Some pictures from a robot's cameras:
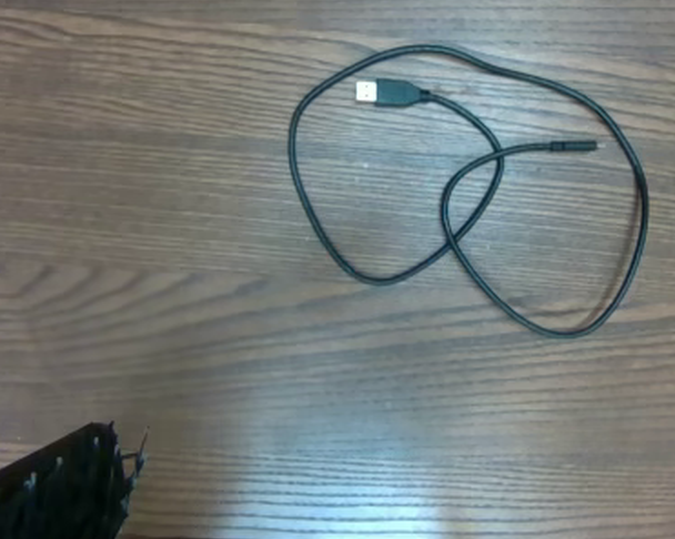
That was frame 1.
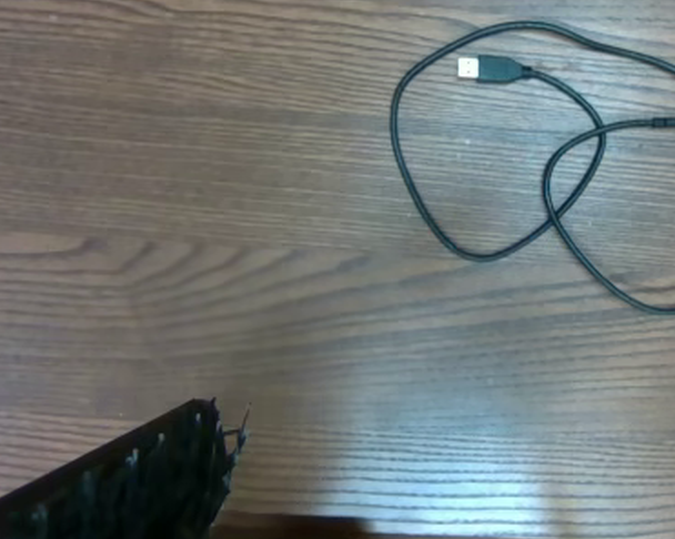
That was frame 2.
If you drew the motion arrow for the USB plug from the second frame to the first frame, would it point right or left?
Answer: left
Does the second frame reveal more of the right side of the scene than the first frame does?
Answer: no
